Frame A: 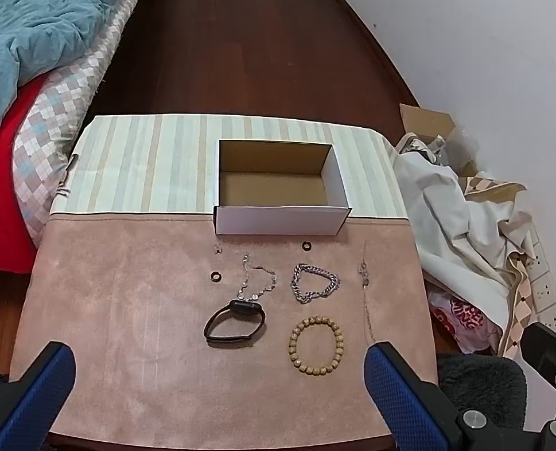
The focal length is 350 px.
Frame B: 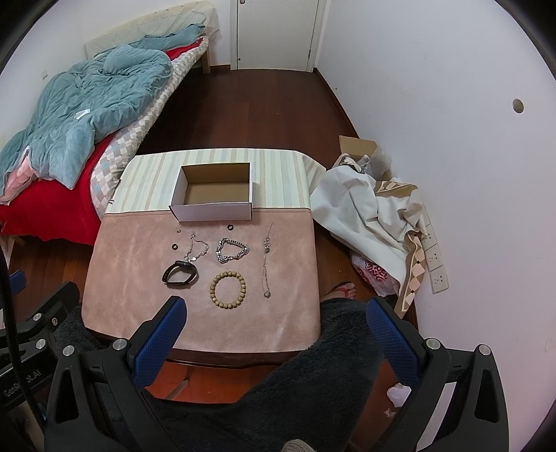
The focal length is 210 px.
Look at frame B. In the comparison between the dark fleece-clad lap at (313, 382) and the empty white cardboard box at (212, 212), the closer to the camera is the dark fleece-clad lap.
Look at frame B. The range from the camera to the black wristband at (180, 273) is 42.4 cm.
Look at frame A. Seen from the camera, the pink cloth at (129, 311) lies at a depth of 40.9 cm.
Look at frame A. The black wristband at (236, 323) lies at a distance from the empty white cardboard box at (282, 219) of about 15.0 cm.
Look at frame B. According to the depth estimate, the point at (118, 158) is 56.3 cm from the camera.
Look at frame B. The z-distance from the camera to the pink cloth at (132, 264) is 41.8 cm.
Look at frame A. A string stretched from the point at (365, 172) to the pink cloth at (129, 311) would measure 44.3 cm.
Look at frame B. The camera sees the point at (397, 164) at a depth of 89.2 cm.
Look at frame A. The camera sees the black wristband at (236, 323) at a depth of 42.8 cm.
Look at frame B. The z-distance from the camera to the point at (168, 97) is 86.2 cm.
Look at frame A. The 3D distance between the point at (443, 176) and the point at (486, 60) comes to 47.9 cm.
